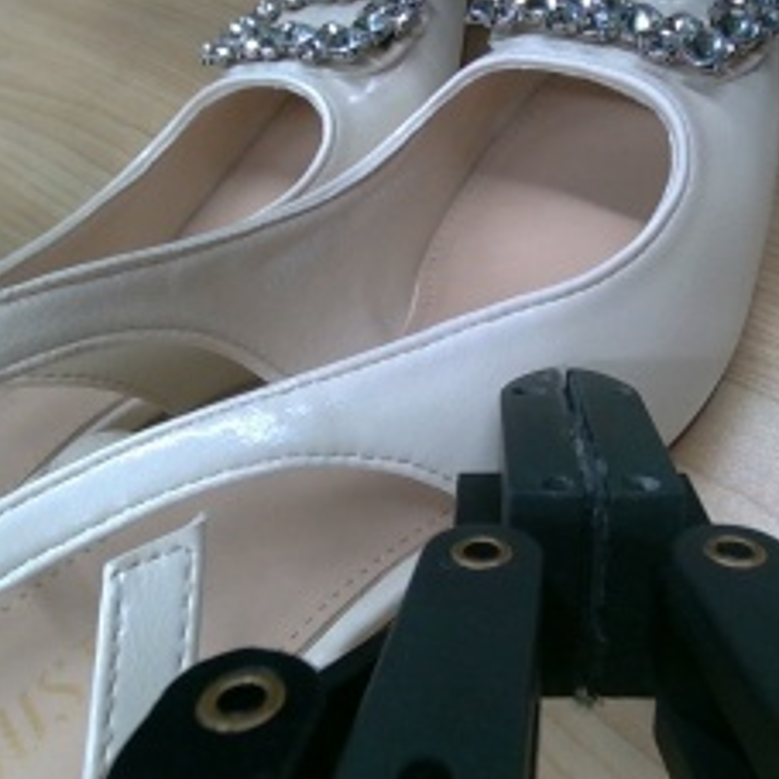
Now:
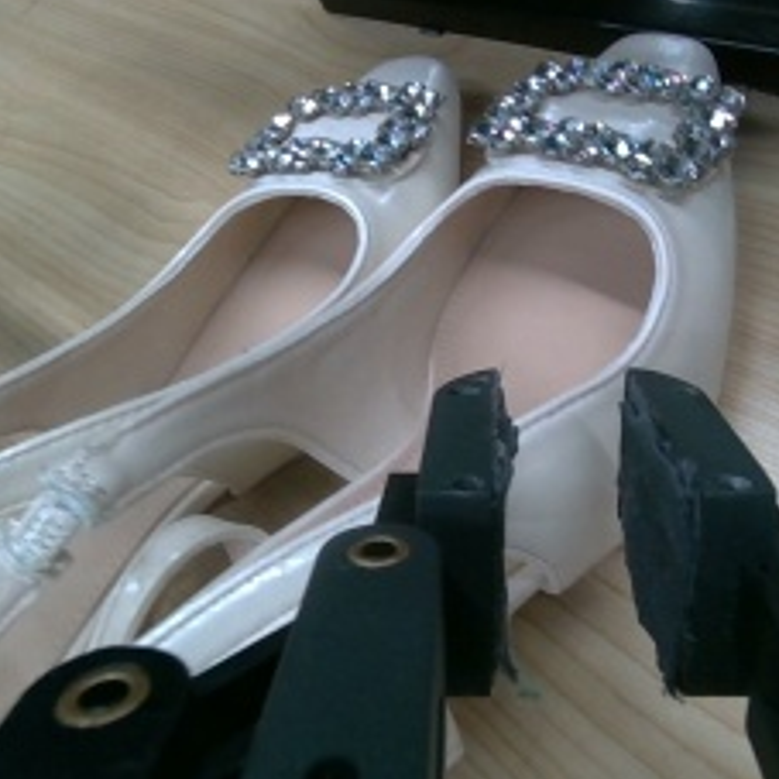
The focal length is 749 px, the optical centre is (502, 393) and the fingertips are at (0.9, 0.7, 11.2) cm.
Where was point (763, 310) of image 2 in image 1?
out of view
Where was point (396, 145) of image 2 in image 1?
[375, 31]
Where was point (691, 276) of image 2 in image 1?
[715, 177]
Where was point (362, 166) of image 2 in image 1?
[333, 53]
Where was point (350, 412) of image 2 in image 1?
[305, 327]
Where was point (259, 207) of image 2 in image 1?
[227, 102]
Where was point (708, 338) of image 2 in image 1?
[731, 252]
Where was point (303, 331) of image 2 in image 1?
[244, 226]
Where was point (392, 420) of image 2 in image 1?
[362, 342]
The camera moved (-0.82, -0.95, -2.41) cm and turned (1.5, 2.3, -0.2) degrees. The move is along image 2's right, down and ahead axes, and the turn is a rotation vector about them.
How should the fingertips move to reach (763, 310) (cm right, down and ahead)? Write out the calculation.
Same point in image 1: out of view, so can't triangulate
Estimated depth: about 17.8 cm
Right of the camera = (x - centre x) * depth / focal length = (763 - 502) * 17.8 / 749 = 6.2 cm
Down from the camera = (y - centre y) * depth / focal length = (310 - 393) * 17.8 / 749 = -2.0 cm
From the fingertips = (right, down, depth) - fingertips = (6.2, -2.0, 17.8) - (0.9, 0.7, 11.2) = (5.3, -2.7, 6.6) cm
Would closing now pinch that exact spot? no
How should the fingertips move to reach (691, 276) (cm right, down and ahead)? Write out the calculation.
Same point in image 1: (715, 177)
Lens distortion: small
Without the rotation = (715, 177) rotated by (-1.5, -2.3, 0.2) degrees = (682, 201)
Shift in y = 201 - 276 = -75 px
Pixels from centre = 201 - 393 = -192 px
Depth = (focal length * move down - pixels from centre * move ahead) / shift = (749 * (-0.95) - (-192) * (-2.41)) / (-75) = (-711.55 - 462.72) / (-75) = -1174.27 / (-75) = 15.7 cm
Right of the camera = (x - centre x) * depth / focal length = (691 - 502) * 15.7 / 749 = 4.0 cm
Down from the camera = (y - centre y) * depth / focal length = (276 - 393) * 15.7 / 749 = -2.5 cm
From the fingertips = (right, down, depth) - fingertips = (4.0, -2.5, 15.7) - (0.9, 0.7, 11.2) = (3.1, -3.2, 4.5) cm
Would closing now pinch that exact spot? no
